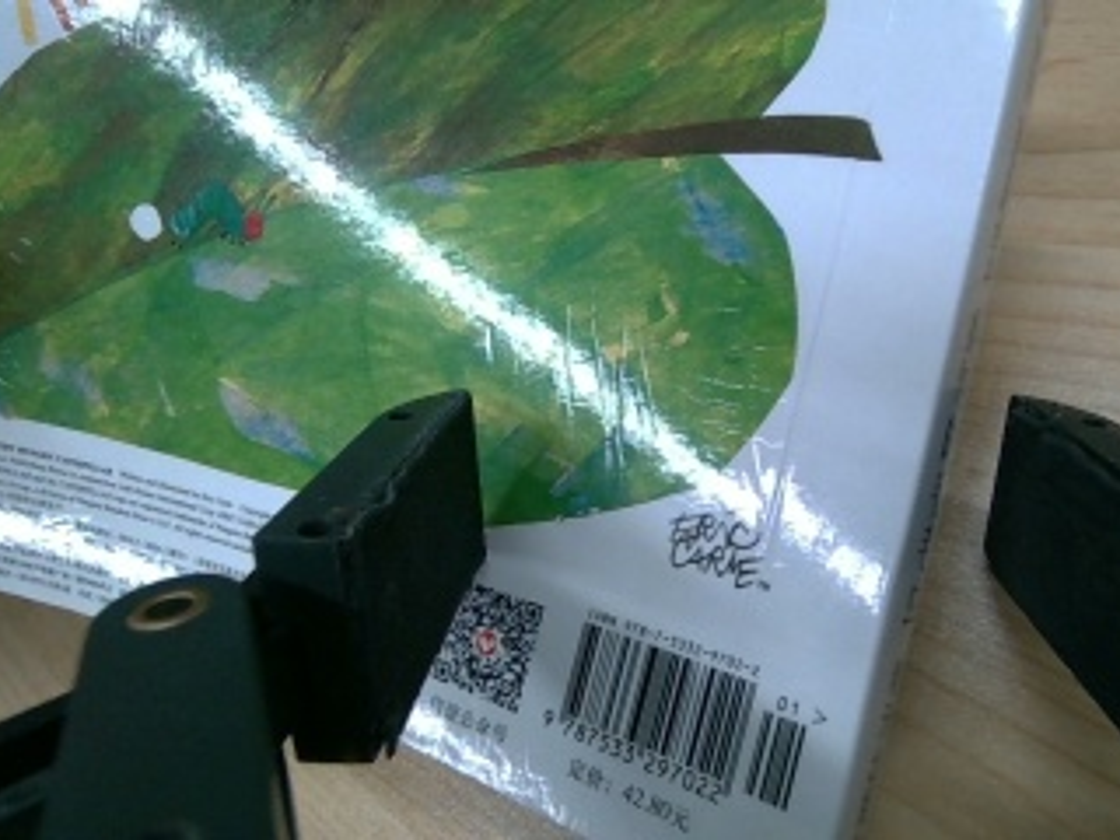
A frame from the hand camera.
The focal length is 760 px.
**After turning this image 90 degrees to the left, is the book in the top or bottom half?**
bottom

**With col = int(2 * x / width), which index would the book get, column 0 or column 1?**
column 0

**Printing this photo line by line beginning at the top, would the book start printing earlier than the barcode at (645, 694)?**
yes

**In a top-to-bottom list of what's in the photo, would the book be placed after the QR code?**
no

